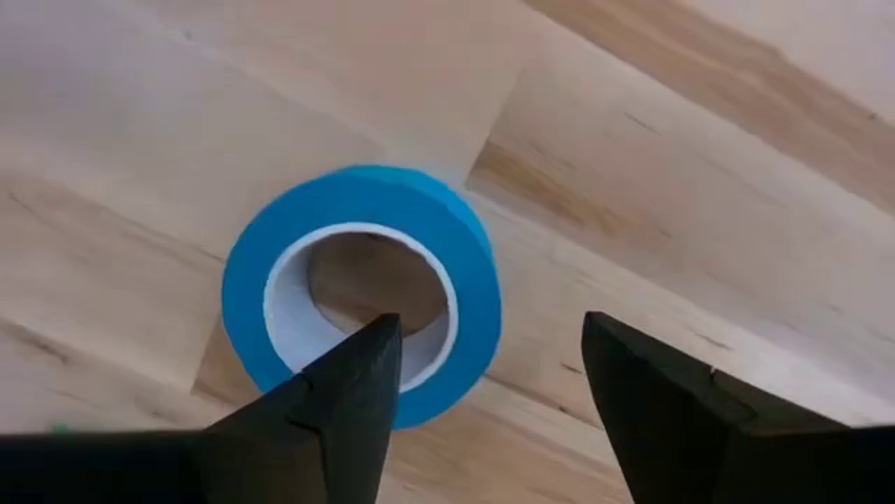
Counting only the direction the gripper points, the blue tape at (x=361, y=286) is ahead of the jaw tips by 0.02 m.
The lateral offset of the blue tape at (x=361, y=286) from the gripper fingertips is 0.04 m to the left.
